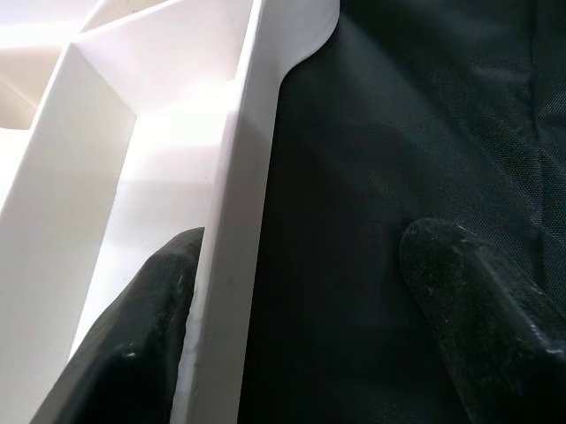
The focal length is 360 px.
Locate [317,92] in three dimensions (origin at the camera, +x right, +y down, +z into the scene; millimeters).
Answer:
(11, -43, 129)

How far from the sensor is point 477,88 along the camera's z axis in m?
0.113

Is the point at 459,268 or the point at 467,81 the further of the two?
the point at 467,81

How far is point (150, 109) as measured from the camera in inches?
5.87

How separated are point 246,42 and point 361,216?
2.26 inches

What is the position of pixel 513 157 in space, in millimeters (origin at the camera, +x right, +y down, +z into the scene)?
(63, -15, 100)

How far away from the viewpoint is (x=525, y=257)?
0.293 feet

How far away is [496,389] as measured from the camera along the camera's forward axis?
0.062 metres

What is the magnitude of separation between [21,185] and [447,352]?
0.115m

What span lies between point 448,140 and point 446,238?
42mm

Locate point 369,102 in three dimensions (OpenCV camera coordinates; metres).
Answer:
(0.028, -0.037, 0.121)

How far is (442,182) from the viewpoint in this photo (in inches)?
4.12

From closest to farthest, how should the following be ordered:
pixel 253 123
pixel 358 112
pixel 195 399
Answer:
pixel 195 399 → pixel 253 123 → pixel 358 112

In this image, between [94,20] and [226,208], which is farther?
[94,20]

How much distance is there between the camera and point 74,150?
0.115 metres

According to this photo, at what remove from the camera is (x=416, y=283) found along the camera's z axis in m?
0.091

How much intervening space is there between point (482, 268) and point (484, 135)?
56 millimetres

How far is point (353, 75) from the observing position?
127mm

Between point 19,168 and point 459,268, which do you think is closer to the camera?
point 459,268

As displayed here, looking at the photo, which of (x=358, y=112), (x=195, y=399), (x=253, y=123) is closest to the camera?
(x=195, y=399)

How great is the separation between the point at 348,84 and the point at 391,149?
3.1 cm

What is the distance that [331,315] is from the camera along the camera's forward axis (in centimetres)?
9.6
